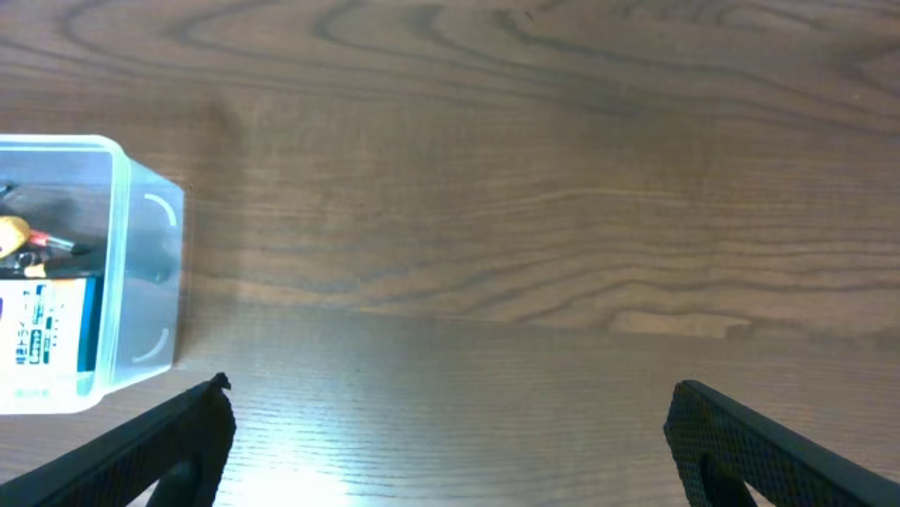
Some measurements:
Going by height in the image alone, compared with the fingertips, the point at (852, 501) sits lower.
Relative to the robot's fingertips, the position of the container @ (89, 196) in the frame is higher.
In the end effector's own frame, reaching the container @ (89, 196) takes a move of 318 mm to the left, 51 mm down and 310 mm forward.
